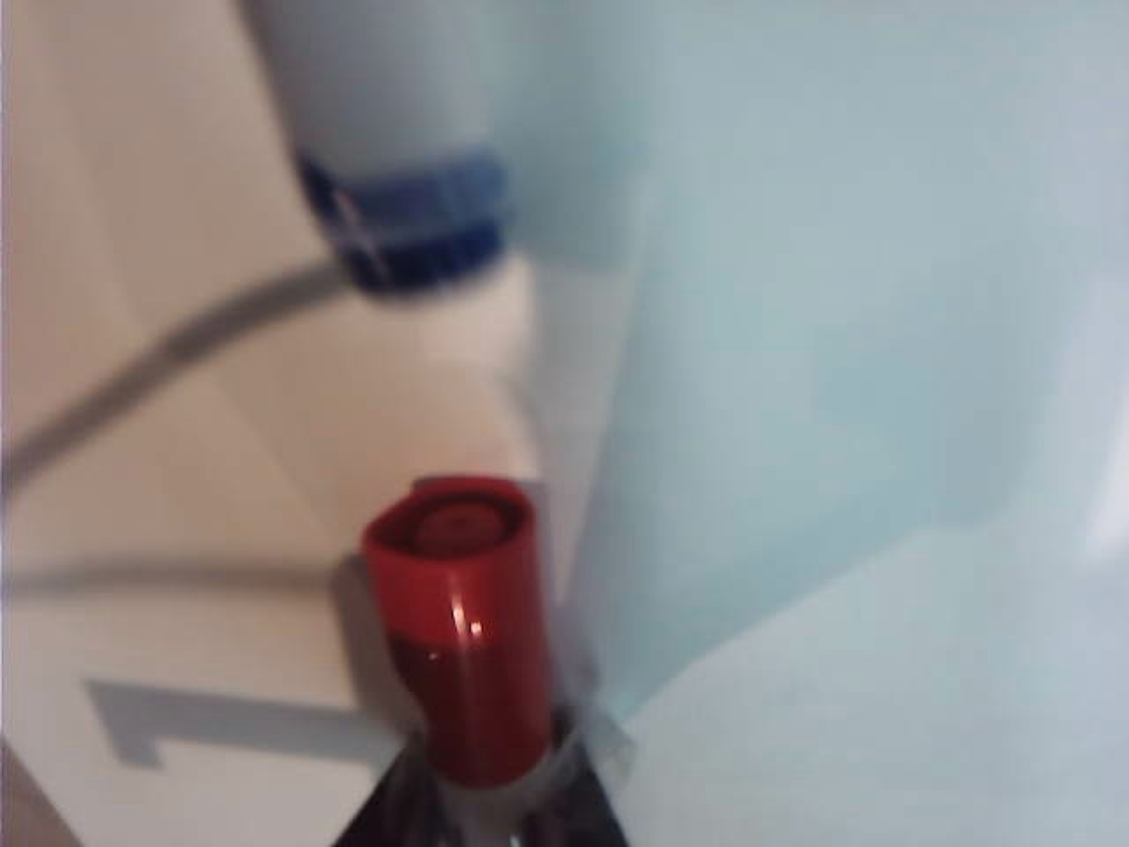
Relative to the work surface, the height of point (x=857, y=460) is 0 cm.
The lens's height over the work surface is 7 cm.
